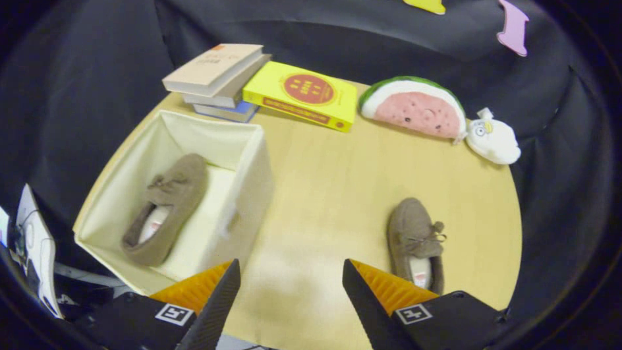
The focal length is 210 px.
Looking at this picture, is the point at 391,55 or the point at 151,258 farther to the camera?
the point at 391,55

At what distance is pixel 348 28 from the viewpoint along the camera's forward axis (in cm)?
54.4

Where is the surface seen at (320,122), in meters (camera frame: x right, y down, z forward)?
(0.023, -0.139, 0.483)

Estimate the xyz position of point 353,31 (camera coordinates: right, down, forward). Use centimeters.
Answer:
(15.6, -55.8, 55.1)

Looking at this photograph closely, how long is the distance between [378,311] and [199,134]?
12.93 inches

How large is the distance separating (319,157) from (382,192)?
0.511 feet

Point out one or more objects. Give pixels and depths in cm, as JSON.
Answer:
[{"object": "tabletop", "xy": [325, 192], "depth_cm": 40.1}, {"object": "box", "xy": [165, 209], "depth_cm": 28.7}]

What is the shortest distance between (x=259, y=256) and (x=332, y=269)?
0.121 metres

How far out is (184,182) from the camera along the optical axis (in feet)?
1.008

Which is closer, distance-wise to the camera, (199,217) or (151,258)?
(151,258)

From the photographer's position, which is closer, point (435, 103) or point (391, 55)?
point (435, 103)

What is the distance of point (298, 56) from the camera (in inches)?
26.84

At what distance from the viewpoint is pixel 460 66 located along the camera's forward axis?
1.730ft

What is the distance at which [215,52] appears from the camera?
52.1 centimetres

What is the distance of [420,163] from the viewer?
1.508 feet

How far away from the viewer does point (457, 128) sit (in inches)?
17.82

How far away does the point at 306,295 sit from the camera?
0.928 ft

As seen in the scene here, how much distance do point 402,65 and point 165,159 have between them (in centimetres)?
78.6
